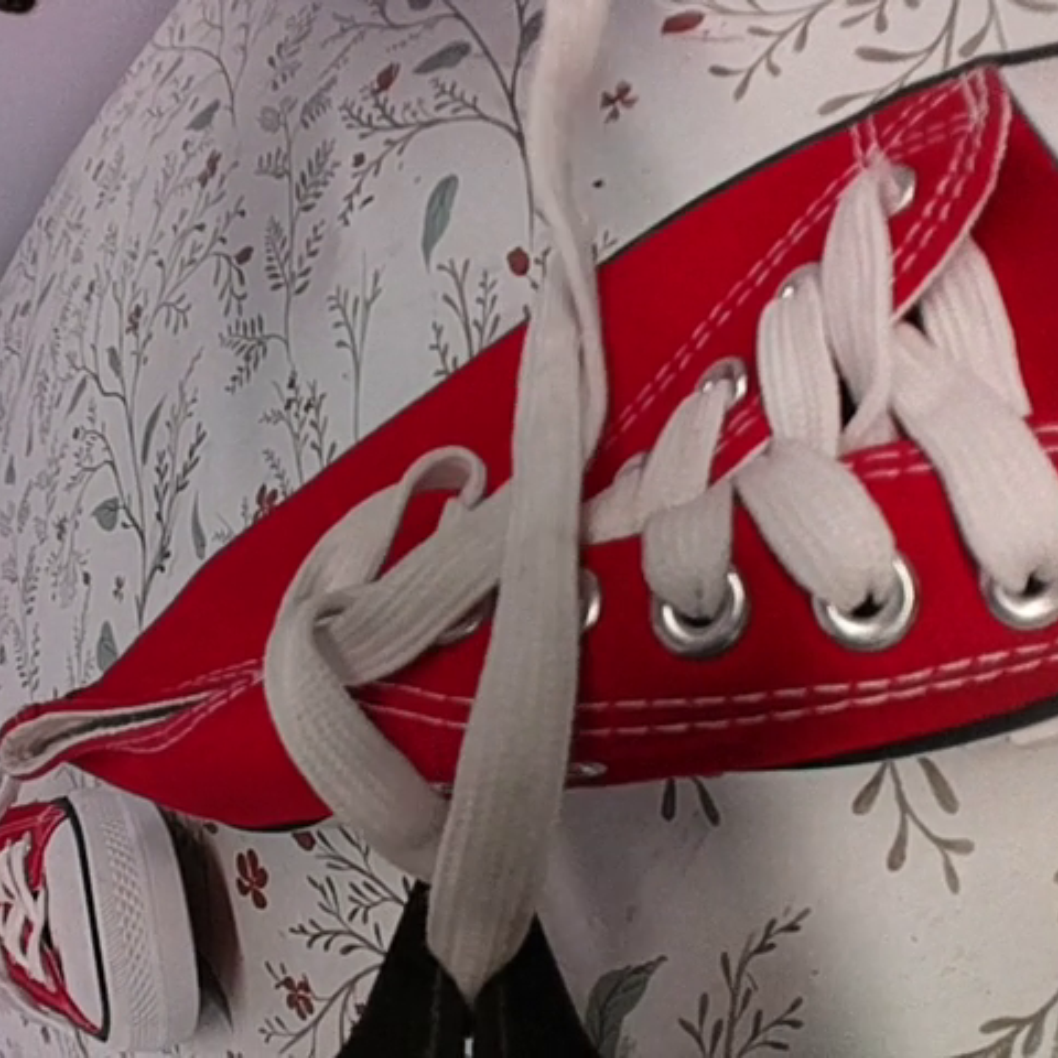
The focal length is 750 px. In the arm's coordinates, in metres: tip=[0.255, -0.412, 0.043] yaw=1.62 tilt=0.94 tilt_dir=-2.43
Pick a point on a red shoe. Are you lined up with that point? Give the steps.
Red shoe: pixel (60, 913)
Where the gripper would land if lowered straight down: (611, 851)
Error right in the picture ≈ -0.144 m
Error up in the picture ≈ -0.038 m
Picture right, in the arm's axes = (cos(yaw), sin(yaw)) = (cos(1.62), sin(1.62)) = (-0.049, 0.999)
Picture up, in the arm's axes = (-sin(yaw), cos(yaw)) = (-0.999, -0.049)
Move = error right × picture right + error up × picture up = -0.144 × (-0.049, 0.999) + (-0.038) × (-0.999, -0.049) = (0.045, -0.142) m
Goal = tip + move = (0.255, -0.412) + (0.045, -0.142) = (0.300, -0.554) m
Length of the move = √(0.045² + (-0.142)²) = 0.149 m
Lined up (within 0.02 m)? 0.149 ≥ 0.02, so no
